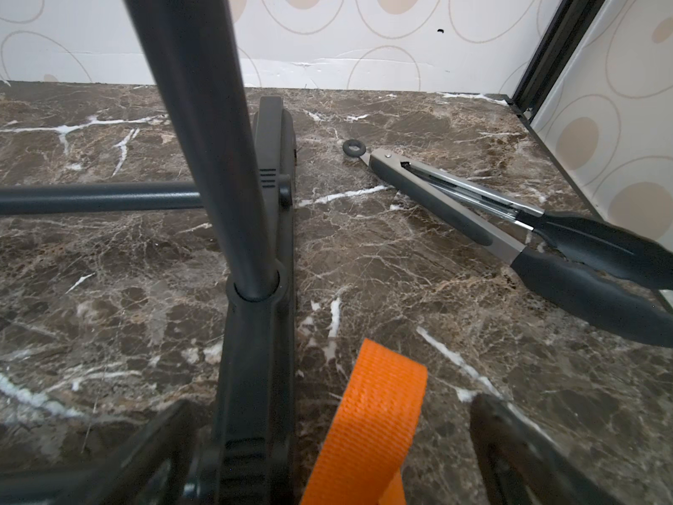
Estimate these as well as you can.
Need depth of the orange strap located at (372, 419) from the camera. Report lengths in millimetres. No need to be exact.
92
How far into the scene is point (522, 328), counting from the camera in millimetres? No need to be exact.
185
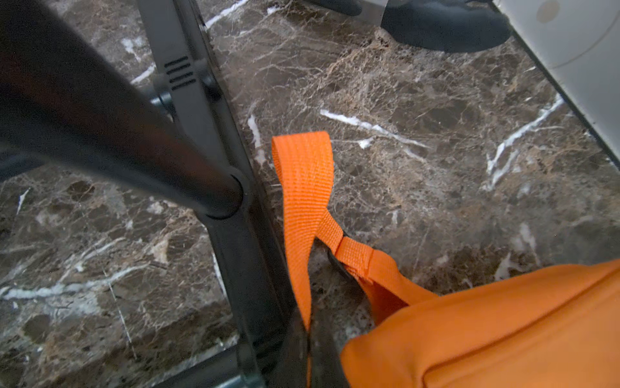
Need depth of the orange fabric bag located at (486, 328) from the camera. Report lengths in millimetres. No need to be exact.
84
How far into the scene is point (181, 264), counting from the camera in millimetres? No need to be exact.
147
